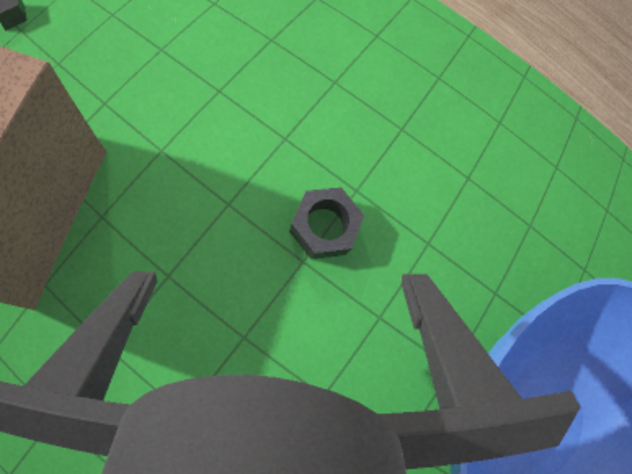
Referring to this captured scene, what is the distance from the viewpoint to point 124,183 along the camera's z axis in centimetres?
23.5

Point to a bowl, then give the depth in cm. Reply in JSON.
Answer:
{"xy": [608, 442], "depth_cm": 22.2}

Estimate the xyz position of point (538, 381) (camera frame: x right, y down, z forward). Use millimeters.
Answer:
(125, 85, 234)

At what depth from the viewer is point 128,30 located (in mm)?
257

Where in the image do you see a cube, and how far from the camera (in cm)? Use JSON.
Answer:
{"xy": [10, 10], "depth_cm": 23.3}

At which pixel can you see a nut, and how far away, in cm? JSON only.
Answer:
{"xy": [340, 210], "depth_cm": 23.8}

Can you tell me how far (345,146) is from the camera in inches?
10.12

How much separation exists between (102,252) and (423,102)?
207 millimetres

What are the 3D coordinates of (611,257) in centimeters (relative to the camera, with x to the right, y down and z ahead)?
(19.6, 1.9, 26.4)

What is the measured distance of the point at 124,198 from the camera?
23.3 cm

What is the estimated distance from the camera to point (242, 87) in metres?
0.258

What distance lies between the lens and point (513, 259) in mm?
254

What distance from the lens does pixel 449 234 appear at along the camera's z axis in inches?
9.94

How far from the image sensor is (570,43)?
4.293 feet
